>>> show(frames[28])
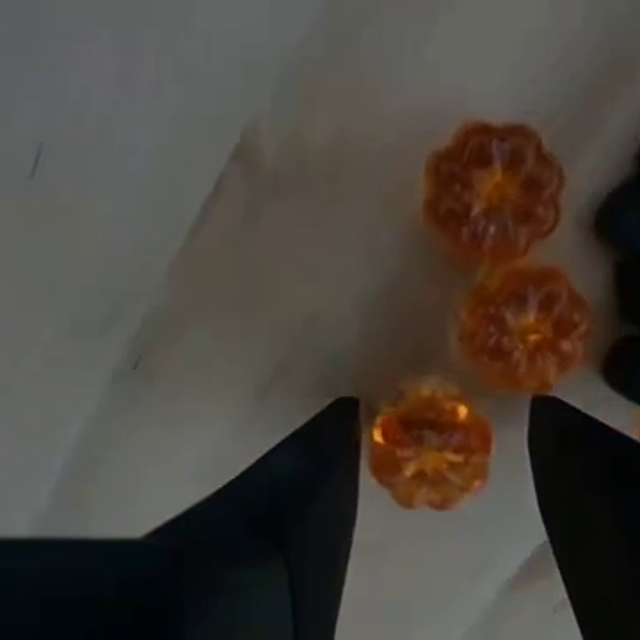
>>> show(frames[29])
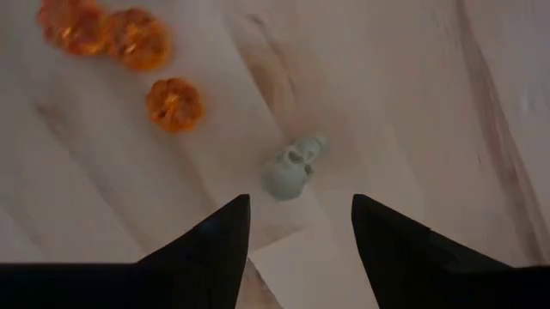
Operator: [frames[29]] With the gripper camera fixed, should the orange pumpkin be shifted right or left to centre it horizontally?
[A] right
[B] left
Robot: A
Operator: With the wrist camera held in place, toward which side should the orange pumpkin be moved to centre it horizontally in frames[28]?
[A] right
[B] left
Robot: B
